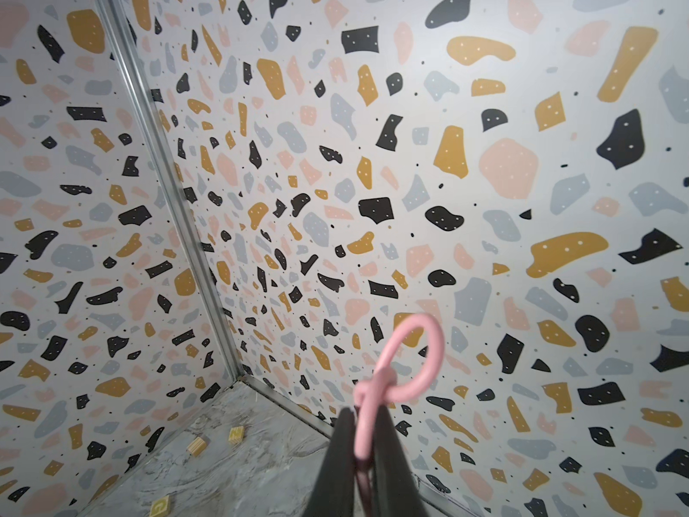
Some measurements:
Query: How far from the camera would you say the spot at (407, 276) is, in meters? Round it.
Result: Depth: 0.43 m.
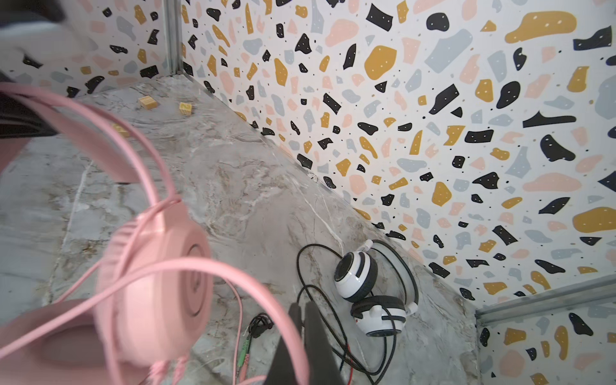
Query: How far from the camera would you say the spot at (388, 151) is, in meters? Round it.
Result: Depth: 0.54 m.
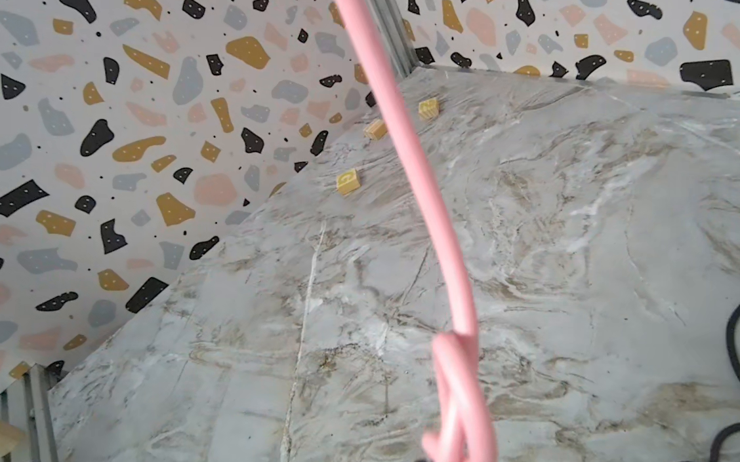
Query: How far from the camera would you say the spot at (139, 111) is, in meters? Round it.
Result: Depth: 0.68 m.
